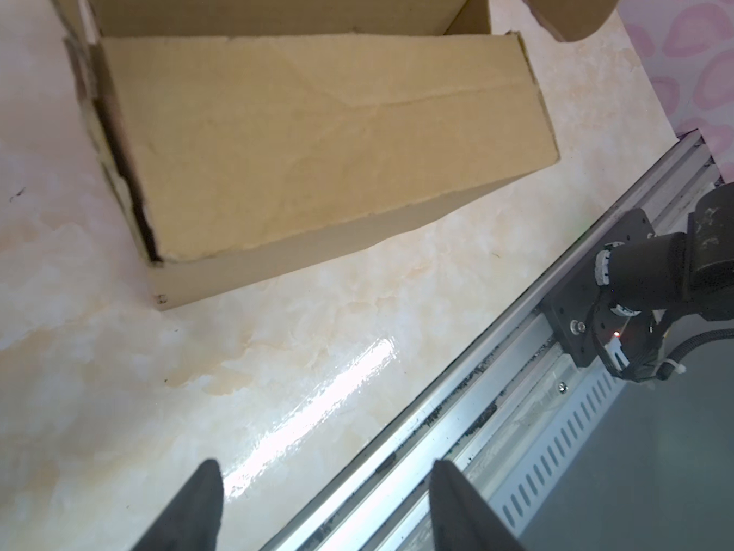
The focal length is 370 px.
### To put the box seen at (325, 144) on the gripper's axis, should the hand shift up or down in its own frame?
Up.

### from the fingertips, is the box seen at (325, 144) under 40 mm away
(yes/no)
No.

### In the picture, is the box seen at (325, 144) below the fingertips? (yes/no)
No.

